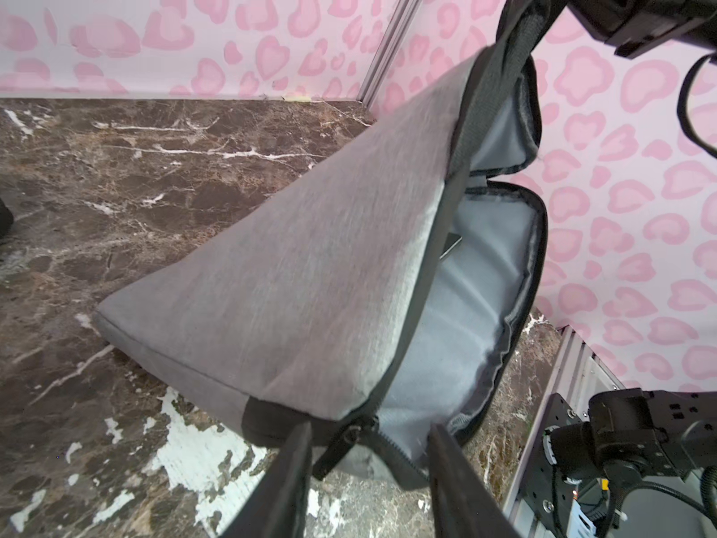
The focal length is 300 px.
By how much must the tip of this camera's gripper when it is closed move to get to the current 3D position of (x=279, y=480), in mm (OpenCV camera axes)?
(-22, -4, -24)

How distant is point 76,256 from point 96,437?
0.541 feet

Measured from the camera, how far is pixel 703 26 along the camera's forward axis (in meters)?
0.155

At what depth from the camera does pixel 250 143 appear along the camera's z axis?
50.4cm

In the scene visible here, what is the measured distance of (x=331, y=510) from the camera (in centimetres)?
28.8

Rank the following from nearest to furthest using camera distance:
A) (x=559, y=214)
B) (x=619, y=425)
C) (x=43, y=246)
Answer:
(x=43, y=246)
(x=619, y=425)
(x=559, y=214)

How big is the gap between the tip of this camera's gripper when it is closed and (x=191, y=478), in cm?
24.5

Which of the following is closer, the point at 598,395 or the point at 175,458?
the point at 175,458

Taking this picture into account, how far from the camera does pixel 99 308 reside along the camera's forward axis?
270 mm

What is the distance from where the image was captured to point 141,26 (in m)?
0.421

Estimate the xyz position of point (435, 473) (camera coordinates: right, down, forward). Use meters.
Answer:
(0.022, 0.055, 0.087)

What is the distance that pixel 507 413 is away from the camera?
17.69 inches

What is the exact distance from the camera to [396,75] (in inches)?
29.40

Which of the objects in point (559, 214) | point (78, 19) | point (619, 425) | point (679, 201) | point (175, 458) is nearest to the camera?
point (175, 458)

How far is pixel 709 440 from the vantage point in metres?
0.288

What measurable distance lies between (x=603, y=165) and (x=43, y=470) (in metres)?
0.822

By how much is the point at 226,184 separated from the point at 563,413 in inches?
25.00

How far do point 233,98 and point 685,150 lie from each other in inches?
30.96

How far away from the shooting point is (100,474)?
23.7 centimetres

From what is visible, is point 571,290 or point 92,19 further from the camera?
point 571,290

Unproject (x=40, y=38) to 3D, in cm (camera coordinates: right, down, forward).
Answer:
(-37.7, -25.8, 37.1)

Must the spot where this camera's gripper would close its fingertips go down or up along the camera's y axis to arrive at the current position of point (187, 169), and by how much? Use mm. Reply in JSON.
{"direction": "up", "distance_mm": 178}

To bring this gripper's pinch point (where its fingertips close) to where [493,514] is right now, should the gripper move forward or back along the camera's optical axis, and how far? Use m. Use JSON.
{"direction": "back", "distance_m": 0.035}

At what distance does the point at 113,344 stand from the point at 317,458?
0.267 meters

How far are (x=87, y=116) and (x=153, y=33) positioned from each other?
14.6cm

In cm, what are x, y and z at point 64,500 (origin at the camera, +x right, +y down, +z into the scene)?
(-21.0, 15.5, 22.3)

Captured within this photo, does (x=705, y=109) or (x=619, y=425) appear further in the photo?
(x=705, y=109)
